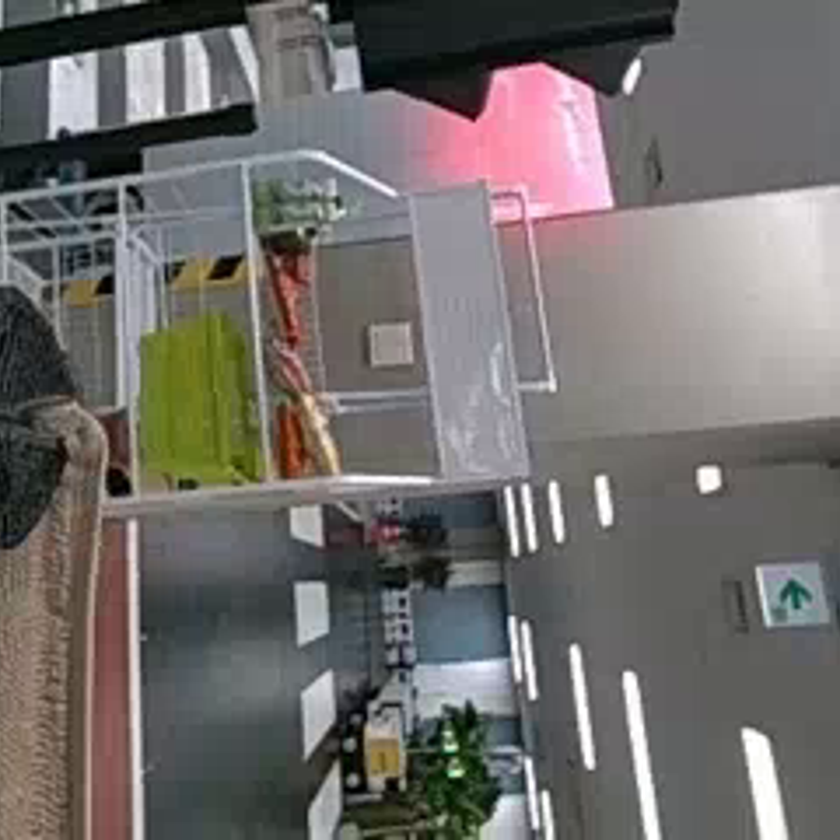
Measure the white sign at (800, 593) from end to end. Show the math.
True span ≈ 22.2 cm
Endpoints: (762, 597), (825, 592)
Span in pixels = √((825 − 762)² + (597 − 592)²) = 63 px
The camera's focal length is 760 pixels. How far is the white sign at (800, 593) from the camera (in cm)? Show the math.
Depth = focal length × true span / span in pixels = 760 × 22.2 / 63 = 267.8 cm
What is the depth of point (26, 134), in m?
2.549
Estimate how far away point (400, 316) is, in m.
2.245
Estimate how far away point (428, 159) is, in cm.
242.6
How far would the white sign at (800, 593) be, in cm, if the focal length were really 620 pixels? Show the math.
Depth = focal length × true span / span in pixels = 620 × 22.2 / 63 = 218.5 cm
